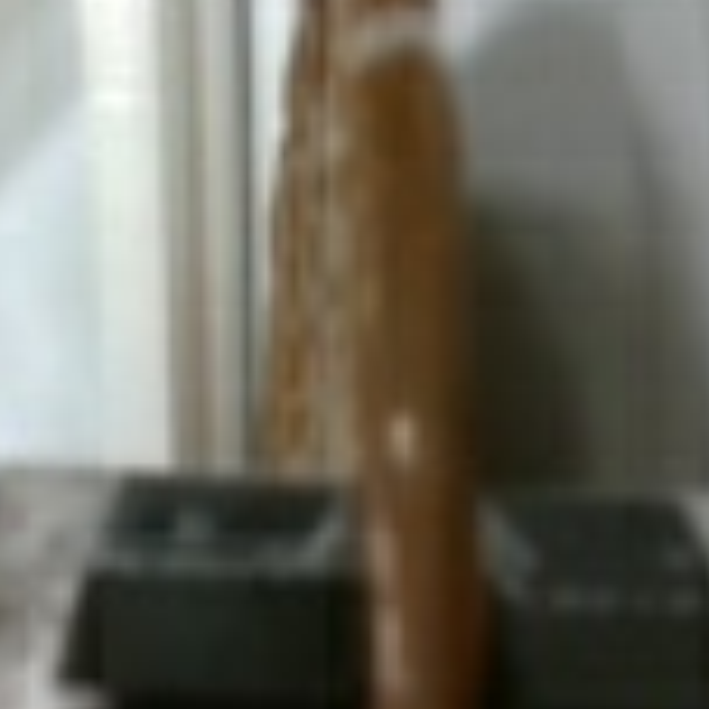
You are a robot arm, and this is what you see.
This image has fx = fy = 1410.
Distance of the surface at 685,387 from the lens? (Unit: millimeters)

Around 76 mm

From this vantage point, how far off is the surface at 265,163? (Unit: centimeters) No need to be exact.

Around 11 cm

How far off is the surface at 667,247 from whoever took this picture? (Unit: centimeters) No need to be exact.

Around 8 cm

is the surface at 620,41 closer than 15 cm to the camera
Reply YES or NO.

YES

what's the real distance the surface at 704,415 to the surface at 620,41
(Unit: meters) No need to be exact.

Around 0.02 m

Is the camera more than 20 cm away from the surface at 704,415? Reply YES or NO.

NO

